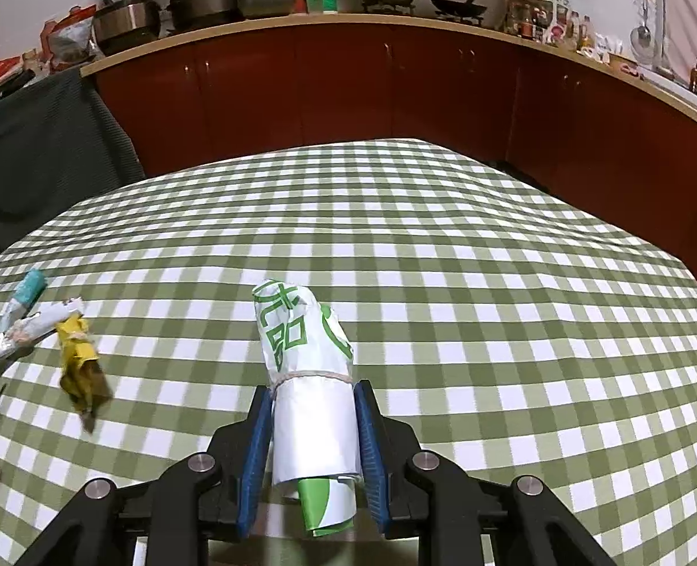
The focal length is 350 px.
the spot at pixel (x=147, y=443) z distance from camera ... 0.133 m
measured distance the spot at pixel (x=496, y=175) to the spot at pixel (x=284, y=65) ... 0.994 m
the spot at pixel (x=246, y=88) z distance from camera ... 1.055 m
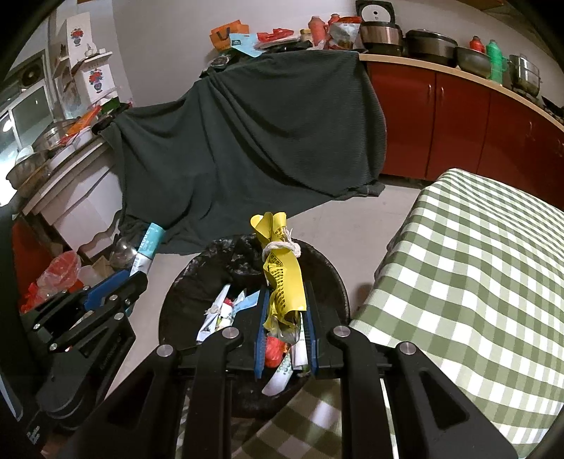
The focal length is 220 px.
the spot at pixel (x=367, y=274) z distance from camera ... 0.821 m
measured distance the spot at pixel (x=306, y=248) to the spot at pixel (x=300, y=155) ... 1.038 m
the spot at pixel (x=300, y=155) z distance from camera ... 1.182 m
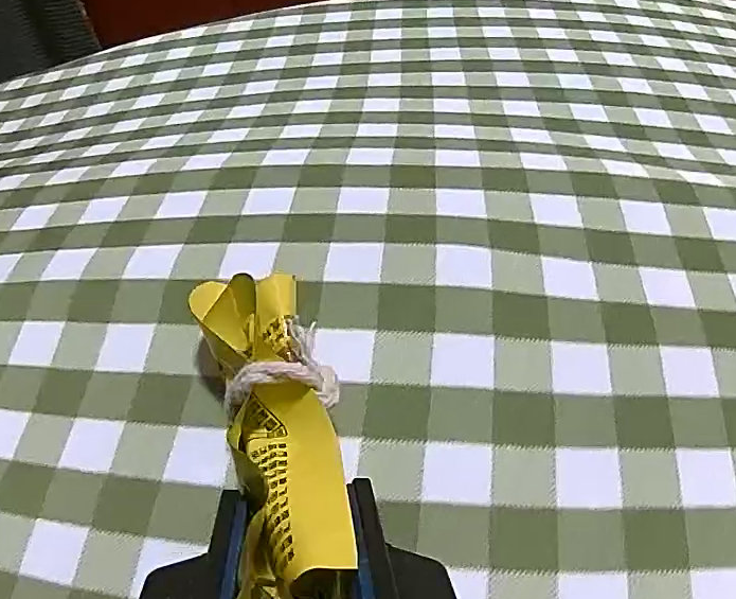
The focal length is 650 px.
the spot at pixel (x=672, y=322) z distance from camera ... 0.157 m
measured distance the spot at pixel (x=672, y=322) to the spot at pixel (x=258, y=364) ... 0.106 m
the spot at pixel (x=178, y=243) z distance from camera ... 0.183 m
